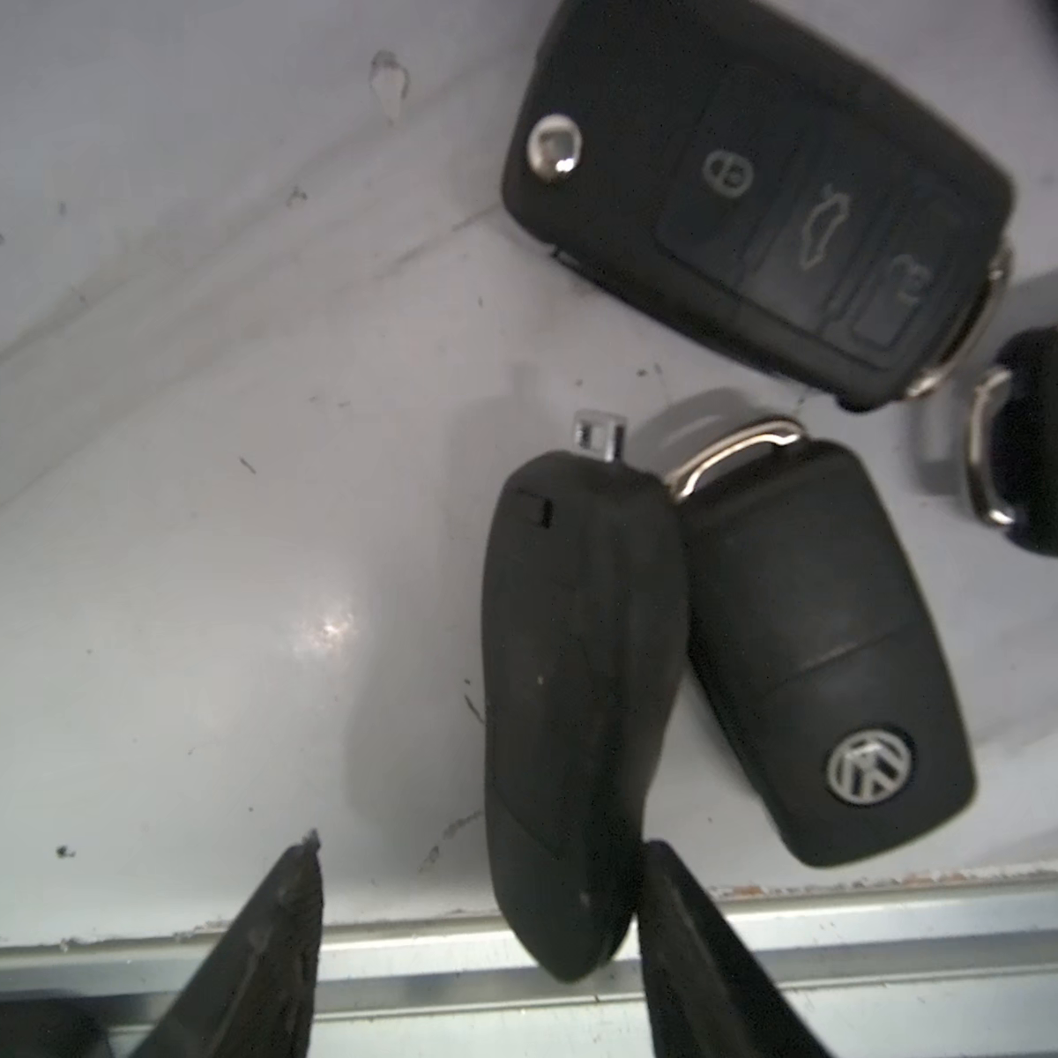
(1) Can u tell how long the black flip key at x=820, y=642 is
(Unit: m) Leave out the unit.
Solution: 0.062
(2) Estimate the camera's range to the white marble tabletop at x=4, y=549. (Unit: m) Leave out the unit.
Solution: 0.099
